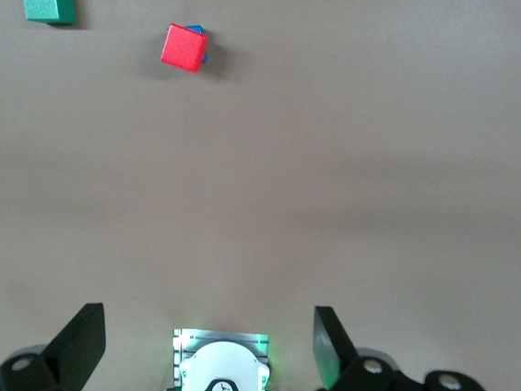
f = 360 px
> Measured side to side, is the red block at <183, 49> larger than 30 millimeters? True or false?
True
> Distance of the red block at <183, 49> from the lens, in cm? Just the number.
46.7
